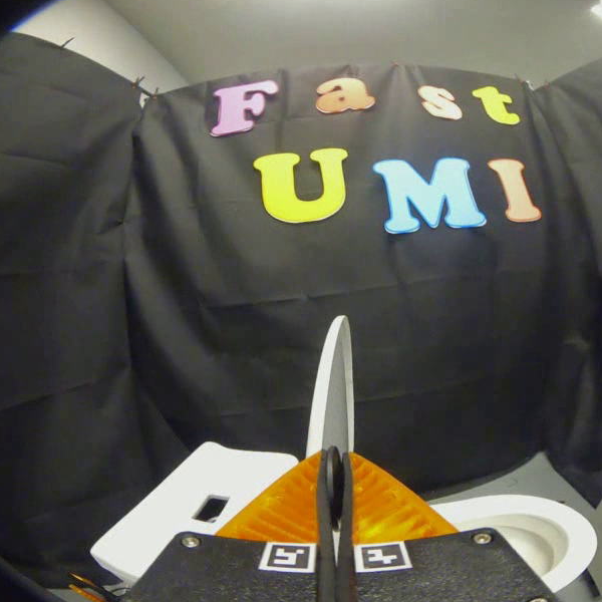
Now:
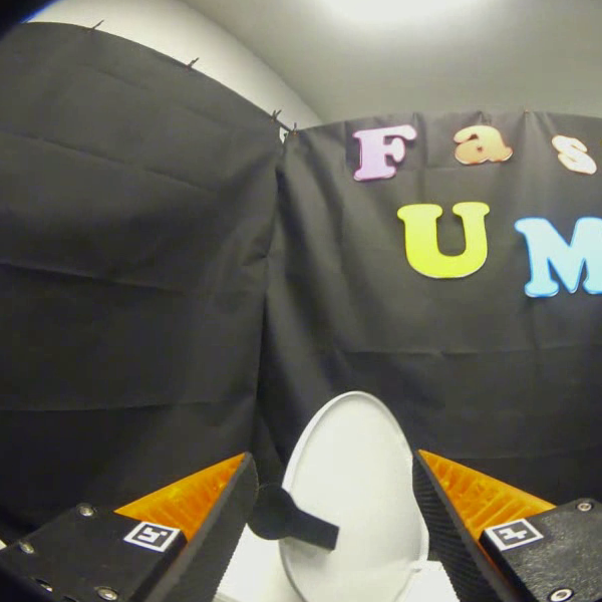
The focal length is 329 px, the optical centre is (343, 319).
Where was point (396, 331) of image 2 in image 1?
[258, 282]
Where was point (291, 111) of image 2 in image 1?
[155, 76]
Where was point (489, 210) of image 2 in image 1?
[347, 155]
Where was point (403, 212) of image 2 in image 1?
[260, 162]
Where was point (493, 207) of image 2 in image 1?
[351, 152]
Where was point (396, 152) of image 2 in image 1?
[256, 106]
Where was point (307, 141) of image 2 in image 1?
[166, 104]
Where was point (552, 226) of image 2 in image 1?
[411, 166]
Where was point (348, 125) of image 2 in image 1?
[210, 85]
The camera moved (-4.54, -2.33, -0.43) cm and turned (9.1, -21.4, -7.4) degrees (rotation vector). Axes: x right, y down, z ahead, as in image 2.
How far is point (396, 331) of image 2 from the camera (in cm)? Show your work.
Same point in image 1: (258, 282)
Lens distortion: too large to triangulate
Depth by eye ≈ 105.8 cm
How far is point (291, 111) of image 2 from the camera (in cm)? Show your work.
Same point in image 1: (155, 76)
Lens distortion: too large to triangulate
Depth by eye ≈ 199.8 cm
